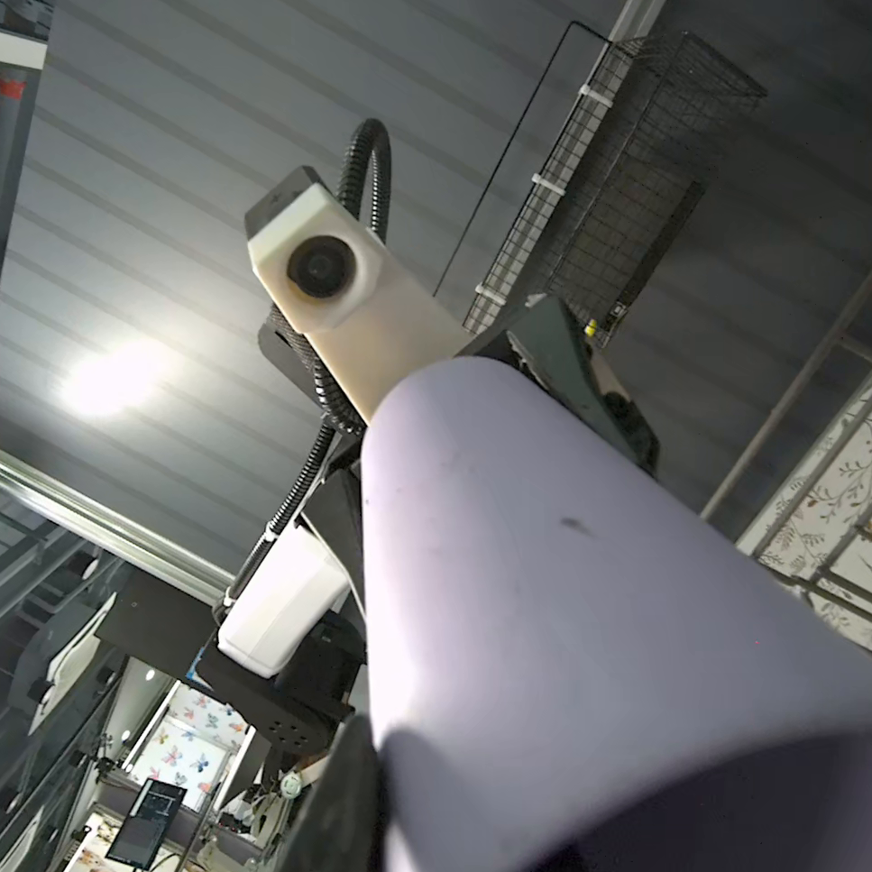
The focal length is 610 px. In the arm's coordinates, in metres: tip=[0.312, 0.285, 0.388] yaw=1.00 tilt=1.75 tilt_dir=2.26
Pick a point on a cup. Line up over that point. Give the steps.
Cup: at (581, 620)
Going straight down, the gripper lands: right of the picture
Error right in the picture: about 0.032 m, ignoring height (the point only appears left of the landing spot because of the viewpoint)
Error up in the picture: about -0.015 m
Picture right, in the arm's axes = (cos(yaw), sin(yaw)) = (cos(1.00), sin(1.00)) = (0.540, 0.841)
Picture up, in the arm's axes = (-sin(yaw), cos(yaw)) = (-0.841, 0.540)
Move = error right * picture right + error up * picture up = 0.032 * (0.540, 0.841) + (-0.015) * (-0.841, 0.540) = (0.030, 0.019) m
New position = tip + move = (0.312, 0.285) + (0.030, 0.019) = (0.342, 0.304) m
Distance to move = sqrt(0.030^2 + 0.019^2) = 0.036 m
Lined up before the move (within 0.02 m)? 0.036 >= 0.02, so no
